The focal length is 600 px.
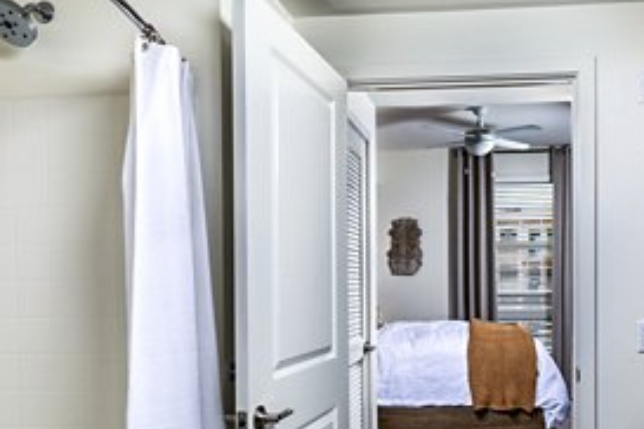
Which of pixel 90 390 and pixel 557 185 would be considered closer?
pixel 90 390

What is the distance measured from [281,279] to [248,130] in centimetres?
41

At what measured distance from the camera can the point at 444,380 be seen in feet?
13.7

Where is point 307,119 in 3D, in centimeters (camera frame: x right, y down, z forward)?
(-2, -29, 198)

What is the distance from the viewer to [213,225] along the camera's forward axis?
5.99 feet

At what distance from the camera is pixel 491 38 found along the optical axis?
2.29m

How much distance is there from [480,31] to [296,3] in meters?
0.68

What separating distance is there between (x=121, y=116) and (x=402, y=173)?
4.85m

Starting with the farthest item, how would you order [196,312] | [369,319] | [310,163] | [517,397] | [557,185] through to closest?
[557,185], [517,397], [369,319], [310,163], [196,312]

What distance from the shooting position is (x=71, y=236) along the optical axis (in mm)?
1929

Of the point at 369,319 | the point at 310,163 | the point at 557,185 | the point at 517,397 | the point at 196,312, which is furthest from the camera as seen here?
the point at 557,185

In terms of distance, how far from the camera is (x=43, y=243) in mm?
1948

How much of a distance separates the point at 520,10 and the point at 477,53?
0.22m

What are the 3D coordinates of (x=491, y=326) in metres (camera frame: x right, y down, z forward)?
(1.32, 0.86, 4.43)

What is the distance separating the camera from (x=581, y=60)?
85.9 inches

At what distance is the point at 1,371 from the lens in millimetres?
1927

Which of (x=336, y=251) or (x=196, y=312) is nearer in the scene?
(x=196, y=312)

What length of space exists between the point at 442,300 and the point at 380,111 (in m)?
2.23

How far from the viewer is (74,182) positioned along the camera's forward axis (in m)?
1.95

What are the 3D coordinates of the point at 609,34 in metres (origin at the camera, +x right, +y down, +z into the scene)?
(1.07, -0.67, 2.18)

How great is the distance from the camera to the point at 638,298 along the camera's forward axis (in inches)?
80.1

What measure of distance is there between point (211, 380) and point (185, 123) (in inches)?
26.7

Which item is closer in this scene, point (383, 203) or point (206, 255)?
point (206, 255)
